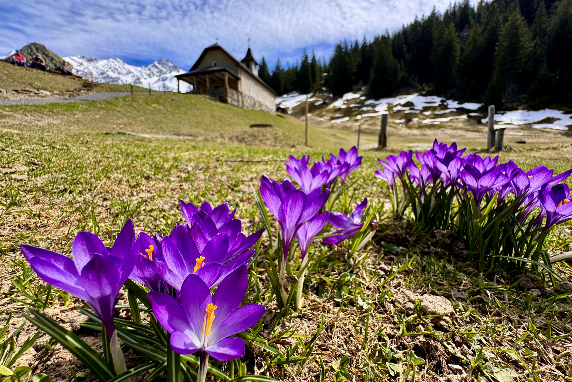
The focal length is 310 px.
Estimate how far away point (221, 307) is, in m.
0.17
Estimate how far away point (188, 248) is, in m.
0.17
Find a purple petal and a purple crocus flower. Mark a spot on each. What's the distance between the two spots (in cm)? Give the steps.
Purple petal: pixel (102, 288), depth ≈ 16.1 cm
Purple crocus flower: pixel (88, 270), depth ≈ 16.0 cm
Difference in the image plane ≈ 1.1 cm
Depth difference = 16.1 - 16.0 = 0.1 cm
Straight-line distance = sqrt(difference in the image plane^2 + depth difference^2) = sqrt(1.1^2 + 0.1^2) = 1.1 cm
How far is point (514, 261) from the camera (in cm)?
19.7
